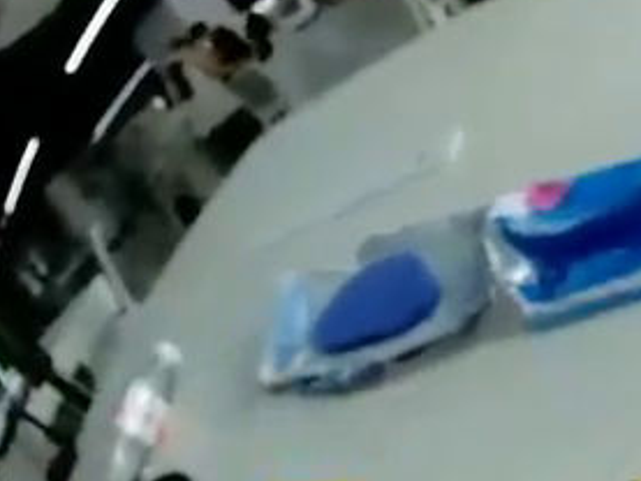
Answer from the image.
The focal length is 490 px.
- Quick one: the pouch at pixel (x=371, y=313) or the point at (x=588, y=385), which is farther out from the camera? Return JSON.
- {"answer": "pouch at pixel (x=371, y=313)"}
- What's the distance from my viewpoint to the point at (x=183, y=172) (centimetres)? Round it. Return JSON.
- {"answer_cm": 468}
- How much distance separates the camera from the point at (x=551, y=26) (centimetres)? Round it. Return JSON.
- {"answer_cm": 53}
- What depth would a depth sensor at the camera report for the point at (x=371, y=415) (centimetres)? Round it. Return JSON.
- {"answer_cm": 28}
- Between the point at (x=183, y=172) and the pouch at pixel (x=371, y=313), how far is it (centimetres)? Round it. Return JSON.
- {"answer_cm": 463}
